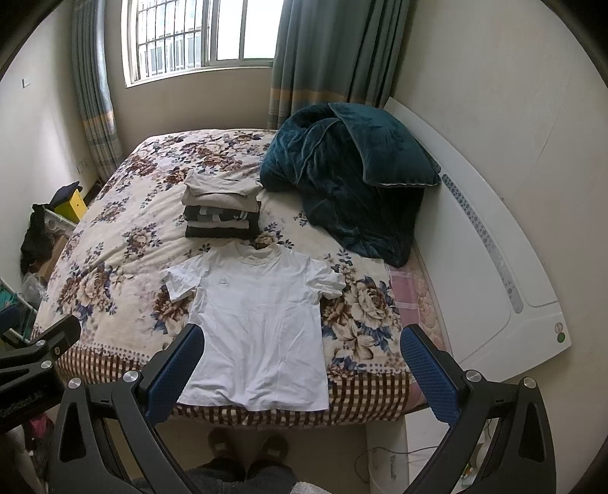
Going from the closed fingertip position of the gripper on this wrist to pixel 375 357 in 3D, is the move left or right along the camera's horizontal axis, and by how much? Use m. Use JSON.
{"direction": "right", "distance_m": 0.244}

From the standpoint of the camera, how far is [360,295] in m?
0.85

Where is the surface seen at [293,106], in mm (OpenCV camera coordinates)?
(-68, -1167, 1538)

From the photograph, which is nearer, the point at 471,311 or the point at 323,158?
the point at 471,311

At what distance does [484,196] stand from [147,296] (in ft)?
4.40

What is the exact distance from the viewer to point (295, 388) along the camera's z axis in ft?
2.00

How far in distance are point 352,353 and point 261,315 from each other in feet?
1.07

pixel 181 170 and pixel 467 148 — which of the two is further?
pixel 181 170

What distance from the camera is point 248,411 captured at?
1.806 ft

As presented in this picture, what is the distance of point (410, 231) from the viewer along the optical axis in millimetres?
1081

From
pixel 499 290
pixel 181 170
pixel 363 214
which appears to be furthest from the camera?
pixel 181 170

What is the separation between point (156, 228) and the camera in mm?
907

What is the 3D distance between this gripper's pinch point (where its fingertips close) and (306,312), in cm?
66.1

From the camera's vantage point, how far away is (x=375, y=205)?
997 millimetres

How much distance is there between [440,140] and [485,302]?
818 mm

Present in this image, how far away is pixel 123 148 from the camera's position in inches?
65.77

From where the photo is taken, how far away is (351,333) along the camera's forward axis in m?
0.75

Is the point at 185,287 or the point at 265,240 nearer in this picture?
the point at 185,287

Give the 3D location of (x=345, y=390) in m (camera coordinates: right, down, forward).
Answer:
(0.135, 0.407, 0.623)

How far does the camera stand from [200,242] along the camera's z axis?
903 millimetres

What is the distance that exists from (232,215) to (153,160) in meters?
0.96

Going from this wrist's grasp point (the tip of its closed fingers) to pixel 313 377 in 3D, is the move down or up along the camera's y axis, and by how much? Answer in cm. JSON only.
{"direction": "down", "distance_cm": 32.8}

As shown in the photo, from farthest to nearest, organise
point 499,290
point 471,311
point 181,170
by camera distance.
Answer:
point 181,170 > point 471,311 > point 499,290

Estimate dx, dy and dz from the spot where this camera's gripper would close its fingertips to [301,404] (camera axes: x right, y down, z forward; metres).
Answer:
(-0.001, 0.391, 0.448)

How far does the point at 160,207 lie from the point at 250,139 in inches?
32.46

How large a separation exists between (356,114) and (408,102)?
21.70 inches

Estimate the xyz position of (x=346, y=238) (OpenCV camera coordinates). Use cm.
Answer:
(19.0, -8.0, 97.6)
